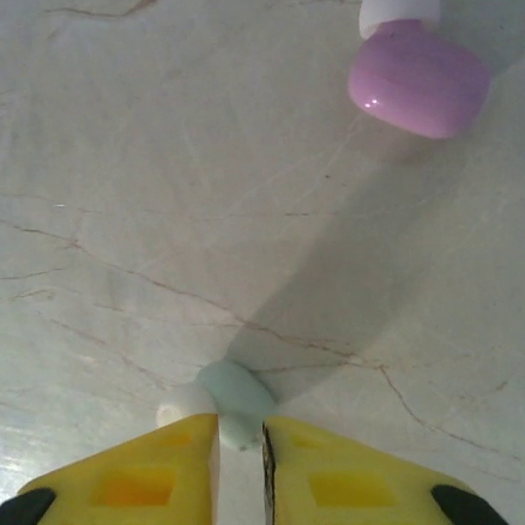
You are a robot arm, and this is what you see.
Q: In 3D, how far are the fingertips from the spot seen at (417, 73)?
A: about 7.2 cm
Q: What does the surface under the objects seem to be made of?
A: It seems to be marble or a marble-look material, with thin brownish veins.
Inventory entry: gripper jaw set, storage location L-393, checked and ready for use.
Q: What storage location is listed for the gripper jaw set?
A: The gripper jaw set is listed at storage location L-393.
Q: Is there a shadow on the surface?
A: Yes, there is.
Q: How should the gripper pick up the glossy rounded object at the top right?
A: Close the jaws gently around its sides, since its smooth, curved surface could slip.
